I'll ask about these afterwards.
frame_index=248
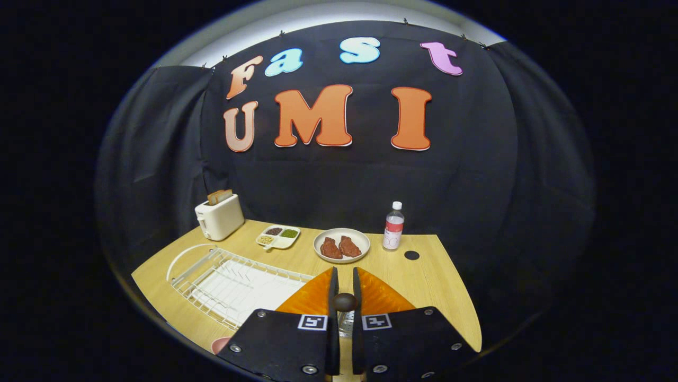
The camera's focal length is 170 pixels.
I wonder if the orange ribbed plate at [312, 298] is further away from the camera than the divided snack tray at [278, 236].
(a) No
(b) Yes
a
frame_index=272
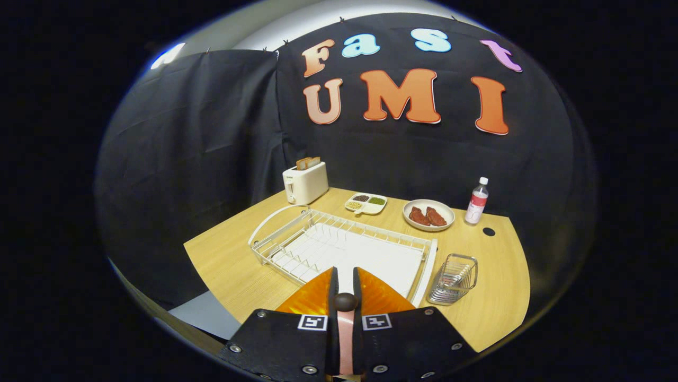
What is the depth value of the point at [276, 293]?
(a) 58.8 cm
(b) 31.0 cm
b
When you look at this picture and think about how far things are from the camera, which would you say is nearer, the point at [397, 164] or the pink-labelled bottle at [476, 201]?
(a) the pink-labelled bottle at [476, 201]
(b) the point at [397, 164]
a
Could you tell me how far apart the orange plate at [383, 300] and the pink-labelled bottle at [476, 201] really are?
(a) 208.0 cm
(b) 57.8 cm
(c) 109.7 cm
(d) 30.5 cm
b
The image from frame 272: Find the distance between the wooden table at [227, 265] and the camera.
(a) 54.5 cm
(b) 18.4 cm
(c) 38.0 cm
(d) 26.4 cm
c
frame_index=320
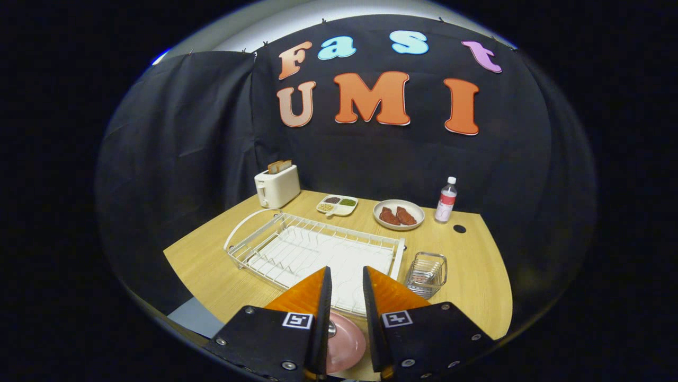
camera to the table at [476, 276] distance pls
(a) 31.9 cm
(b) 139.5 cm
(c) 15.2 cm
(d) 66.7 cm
a
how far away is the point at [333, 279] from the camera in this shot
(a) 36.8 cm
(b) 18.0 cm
a
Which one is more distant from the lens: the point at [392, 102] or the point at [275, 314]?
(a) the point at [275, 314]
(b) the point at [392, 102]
b
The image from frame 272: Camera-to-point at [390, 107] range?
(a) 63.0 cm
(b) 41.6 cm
a
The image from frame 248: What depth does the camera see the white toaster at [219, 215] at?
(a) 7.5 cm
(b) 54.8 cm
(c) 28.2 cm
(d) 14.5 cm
b
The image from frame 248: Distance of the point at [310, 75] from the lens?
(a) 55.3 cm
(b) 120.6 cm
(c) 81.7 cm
a
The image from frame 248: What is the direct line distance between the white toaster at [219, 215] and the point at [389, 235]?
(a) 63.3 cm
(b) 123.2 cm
a
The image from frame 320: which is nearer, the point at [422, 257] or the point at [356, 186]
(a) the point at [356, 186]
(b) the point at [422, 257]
b
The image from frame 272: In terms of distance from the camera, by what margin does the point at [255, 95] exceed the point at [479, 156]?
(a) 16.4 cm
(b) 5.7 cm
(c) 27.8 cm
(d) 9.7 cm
c
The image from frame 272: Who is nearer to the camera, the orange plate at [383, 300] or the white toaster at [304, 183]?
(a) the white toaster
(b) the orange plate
b
